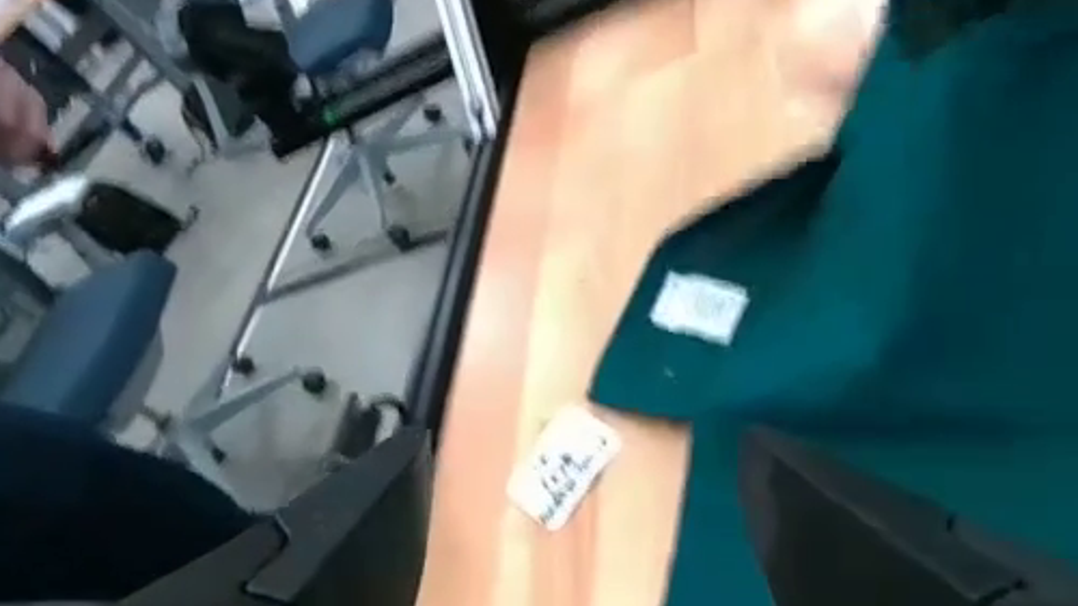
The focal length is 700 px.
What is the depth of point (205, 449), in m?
1.923
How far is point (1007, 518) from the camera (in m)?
0.210
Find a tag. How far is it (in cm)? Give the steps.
Pixel: (576, 449)
Edge pixels: (528, 512), (598, 418)
Apparent span = sqrt((598 - 528)**2 + (512 - 418)**2) = 117 px
Actual span ~ 5.1 cm
Distance from the camera = focal length * actual span / apparent span = 700 * 5.1 / 117 = 30.5 cm
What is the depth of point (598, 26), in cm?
54.3
